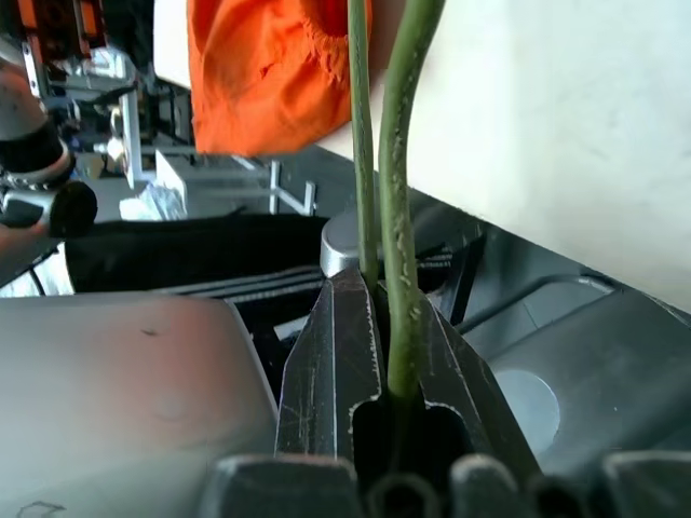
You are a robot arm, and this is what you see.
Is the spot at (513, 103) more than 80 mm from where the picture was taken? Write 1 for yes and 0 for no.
1
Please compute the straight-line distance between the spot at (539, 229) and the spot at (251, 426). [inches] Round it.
about 8 in
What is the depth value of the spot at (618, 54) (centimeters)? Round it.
about 12 cm
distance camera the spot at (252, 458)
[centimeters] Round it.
about 5 cm
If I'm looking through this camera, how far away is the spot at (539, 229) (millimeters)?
about 153 mm
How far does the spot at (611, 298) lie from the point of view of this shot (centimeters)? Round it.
about 29 cm
